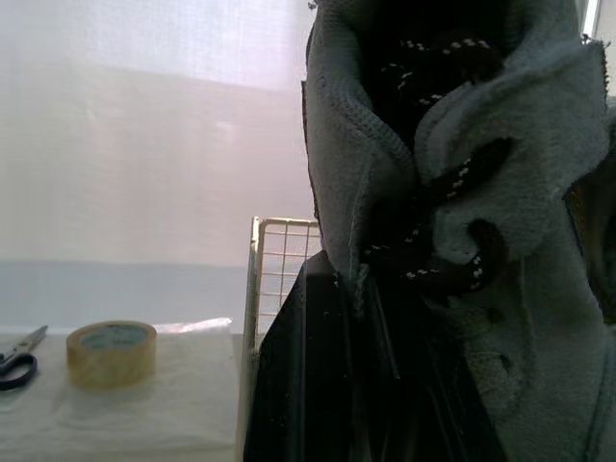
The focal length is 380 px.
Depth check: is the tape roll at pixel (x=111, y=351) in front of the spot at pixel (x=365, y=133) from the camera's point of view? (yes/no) no
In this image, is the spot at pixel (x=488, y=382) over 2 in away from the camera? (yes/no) yes
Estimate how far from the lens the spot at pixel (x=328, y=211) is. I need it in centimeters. 7.3 cm
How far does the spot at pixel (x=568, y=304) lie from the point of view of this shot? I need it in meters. 0.079 m
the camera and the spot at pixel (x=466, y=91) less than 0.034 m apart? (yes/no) no
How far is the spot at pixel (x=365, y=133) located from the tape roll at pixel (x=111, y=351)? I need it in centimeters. 48.1 cm
